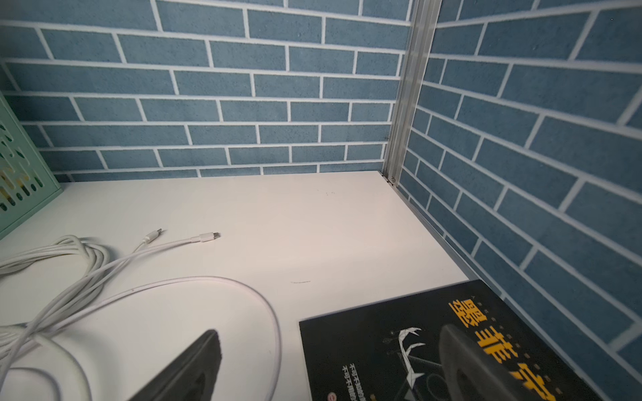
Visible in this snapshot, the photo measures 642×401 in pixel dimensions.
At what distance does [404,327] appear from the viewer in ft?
0.691

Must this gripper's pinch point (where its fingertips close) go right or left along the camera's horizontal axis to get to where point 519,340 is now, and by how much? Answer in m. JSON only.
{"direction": "right", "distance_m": 0.178}

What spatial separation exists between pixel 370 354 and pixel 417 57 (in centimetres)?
46.1

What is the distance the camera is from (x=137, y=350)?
0.191 meters

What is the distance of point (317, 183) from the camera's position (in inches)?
17.80

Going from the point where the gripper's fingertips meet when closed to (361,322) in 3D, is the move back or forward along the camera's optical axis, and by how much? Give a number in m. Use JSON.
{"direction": "forward", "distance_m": 0.118}

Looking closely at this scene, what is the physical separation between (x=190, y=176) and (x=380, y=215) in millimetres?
393

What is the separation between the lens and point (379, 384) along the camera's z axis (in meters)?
0.172

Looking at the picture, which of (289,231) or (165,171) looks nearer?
(289,231)

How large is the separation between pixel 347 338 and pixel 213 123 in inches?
16.41

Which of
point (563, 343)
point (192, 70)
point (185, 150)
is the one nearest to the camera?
point (563, 343)

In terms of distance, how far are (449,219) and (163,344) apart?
42.5 cm

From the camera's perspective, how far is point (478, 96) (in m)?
0.326

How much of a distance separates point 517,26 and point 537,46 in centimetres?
4.2

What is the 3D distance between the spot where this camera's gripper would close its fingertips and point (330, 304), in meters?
0.152

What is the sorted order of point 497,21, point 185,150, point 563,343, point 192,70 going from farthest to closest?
point 185,150
point 192,70
point 497,21
point 563,343

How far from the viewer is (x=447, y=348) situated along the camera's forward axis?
0.284 feet

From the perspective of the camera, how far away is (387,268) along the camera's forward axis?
288 mm

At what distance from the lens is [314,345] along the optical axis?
194mm

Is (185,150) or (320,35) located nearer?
(320,35)

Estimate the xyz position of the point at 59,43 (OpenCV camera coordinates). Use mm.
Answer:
(-389, -225, 330)

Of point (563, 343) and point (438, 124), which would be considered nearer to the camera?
point (563, 343)

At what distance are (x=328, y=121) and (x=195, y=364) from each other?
0.453 metres

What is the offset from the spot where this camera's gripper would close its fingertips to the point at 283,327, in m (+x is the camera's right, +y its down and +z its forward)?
(-0.040, 0.057, 0.121)

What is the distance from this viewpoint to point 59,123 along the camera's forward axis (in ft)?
1.237

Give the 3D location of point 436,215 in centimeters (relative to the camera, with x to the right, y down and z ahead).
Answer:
(21.3, 1.3, 43.0)

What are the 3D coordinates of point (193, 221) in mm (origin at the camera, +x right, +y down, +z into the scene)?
(-195, 19, 336)
